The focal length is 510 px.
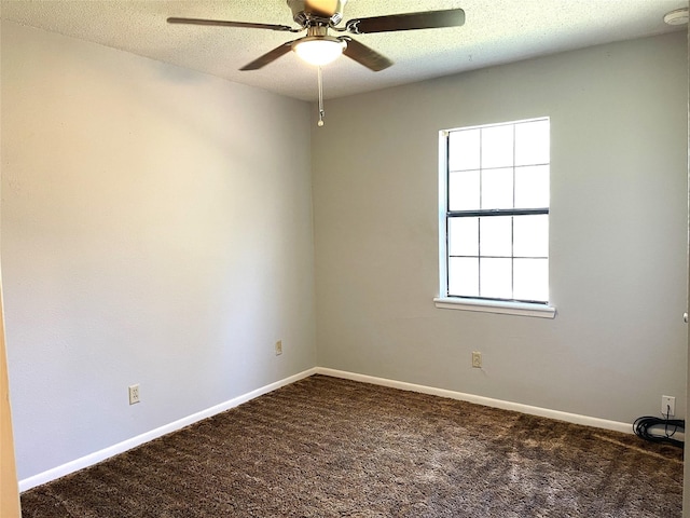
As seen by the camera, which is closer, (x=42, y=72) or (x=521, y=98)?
(x=42, y=72)

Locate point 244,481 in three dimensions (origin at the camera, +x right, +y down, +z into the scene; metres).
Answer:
(-0.54, 1.20, 2.72)

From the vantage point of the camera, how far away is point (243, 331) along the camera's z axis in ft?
13.0

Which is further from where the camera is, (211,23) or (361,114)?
(361,114)

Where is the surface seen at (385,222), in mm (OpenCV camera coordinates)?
(335, -299, 4188)

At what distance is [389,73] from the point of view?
3.68 metres

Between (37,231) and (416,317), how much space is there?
2.69 metres

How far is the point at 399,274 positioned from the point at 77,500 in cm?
264

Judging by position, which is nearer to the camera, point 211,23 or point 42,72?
point 211,23

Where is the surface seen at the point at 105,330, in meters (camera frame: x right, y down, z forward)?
(-1.45, 0.43, 3.04)

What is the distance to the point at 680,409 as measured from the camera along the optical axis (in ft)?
10.0

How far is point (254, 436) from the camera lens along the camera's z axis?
3.31 metres

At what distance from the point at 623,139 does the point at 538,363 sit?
1.57 meters

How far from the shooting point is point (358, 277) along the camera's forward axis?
172 inches

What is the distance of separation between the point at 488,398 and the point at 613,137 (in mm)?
1998

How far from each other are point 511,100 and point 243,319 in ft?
8.39

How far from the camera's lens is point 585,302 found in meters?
3.32

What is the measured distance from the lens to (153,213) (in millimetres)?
3293

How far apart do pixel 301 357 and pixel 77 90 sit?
2736 mm

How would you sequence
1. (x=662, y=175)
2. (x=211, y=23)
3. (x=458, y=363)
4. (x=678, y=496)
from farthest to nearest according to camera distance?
(x=458, y=363)
(x=662, y=175)
(x=678, y=496)
(x=211, y=23)

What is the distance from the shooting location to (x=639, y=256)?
3.12m

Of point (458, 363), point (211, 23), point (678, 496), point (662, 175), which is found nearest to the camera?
point (211, 23)

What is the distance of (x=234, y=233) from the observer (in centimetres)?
387
